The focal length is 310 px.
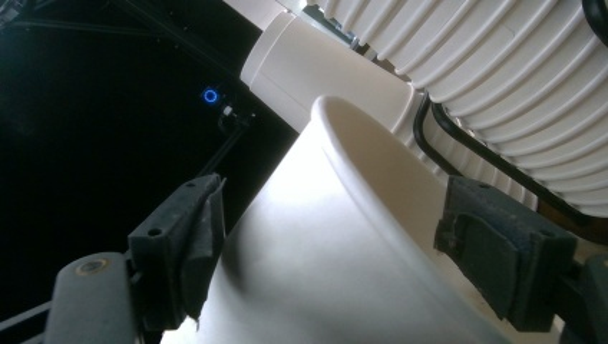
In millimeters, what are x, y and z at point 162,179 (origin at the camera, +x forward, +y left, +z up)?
(1417, 638, -30)

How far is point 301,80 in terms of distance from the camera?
0.679ft

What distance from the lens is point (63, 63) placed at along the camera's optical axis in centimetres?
140.2

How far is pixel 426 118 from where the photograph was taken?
20.8 cm

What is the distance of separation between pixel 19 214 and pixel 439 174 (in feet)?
5.575

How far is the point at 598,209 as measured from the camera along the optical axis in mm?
174

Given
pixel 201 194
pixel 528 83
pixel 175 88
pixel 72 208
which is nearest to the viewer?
pixel 201 194

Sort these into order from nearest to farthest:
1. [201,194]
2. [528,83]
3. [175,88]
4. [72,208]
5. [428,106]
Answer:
[201,194], [528,83], [428,106], [72,208], [175,88]

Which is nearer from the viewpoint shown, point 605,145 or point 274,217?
point 274,217

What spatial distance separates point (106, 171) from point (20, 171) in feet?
1.091

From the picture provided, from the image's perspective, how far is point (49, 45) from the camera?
4.592ft

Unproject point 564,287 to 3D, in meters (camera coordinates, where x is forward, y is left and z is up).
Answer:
(0.067, -0.057, -0.025)

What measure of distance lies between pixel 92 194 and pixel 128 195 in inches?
5.64

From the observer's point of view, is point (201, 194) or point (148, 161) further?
point (148, 161)

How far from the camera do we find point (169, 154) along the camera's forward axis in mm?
1456

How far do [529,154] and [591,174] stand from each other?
0.029 m

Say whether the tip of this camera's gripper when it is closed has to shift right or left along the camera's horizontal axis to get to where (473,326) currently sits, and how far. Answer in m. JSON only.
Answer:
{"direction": "right", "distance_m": 0.025}

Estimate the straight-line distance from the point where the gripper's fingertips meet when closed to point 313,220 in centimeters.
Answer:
3.7

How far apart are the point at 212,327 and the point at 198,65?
1725 millimetres

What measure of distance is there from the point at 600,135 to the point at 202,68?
1701 millimetres

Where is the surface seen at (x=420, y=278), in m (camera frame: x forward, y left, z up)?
(0.062, -0.024, -0.021)

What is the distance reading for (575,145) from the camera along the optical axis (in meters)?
0.151

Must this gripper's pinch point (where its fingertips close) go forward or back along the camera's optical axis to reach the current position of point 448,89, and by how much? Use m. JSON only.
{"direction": "forward", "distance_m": 0.053}

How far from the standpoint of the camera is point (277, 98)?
21.7 centimetres

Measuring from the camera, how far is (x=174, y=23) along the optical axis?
1.608 m

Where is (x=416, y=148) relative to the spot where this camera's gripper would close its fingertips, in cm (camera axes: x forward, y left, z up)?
(9.7, -6.8, 2.5)

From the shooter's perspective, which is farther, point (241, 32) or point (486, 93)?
point (241, 32)
